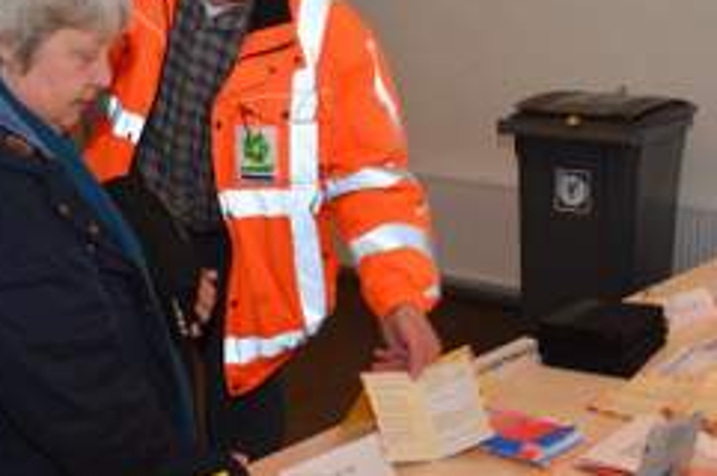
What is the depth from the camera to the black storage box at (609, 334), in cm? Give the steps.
Opposite edges: (535, 326), (664, 345)
Physical span across the line of sight ≈ 24.8 cm
Span in the image = sqrt((664 - 535)^2 + (345 - 326)^2) = 130 px
Focal length ≈ 1220 px
Depth = focal length * physical span / span in the image = 1220 * 24.8 / 130 = 232.7 cm
